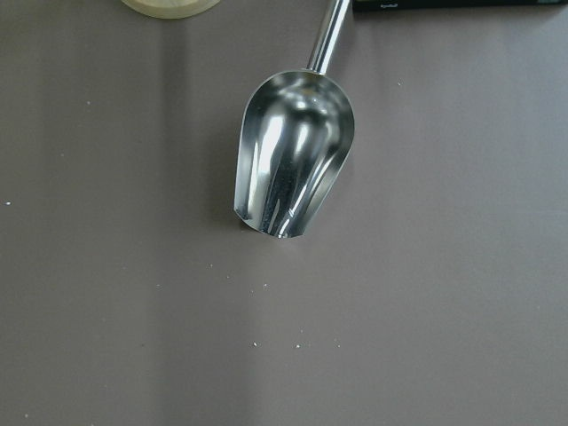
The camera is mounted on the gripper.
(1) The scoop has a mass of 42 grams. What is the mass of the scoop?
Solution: The scoop has a mass of 42 grams.
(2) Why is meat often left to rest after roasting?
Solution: Resting helps the meat keep more of its juices when it is cut.
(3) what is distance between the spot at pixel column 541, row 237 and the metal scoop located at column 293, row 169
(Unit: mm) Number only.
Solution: 236
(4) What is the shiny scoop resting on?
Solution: The scoop is resting on a plain grey-brown surface.
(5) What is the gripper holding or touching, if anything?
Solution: Nothing that can be seen.
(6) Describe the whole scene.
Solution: A shiny metal scoop lies on a plain grey-brown surface with a few small pale specks on it. At the top edge, part of a round, pale tan object and part of a dark object are in view. The rest of the surface is mostly empty.
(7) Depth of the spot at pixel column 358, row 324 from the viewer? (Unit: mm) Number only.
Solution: 378
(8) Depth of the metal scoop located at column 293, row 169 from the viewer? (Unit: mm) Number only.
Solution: 359
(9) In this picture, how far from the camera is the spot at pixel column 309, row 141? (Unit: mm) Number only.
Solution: 357
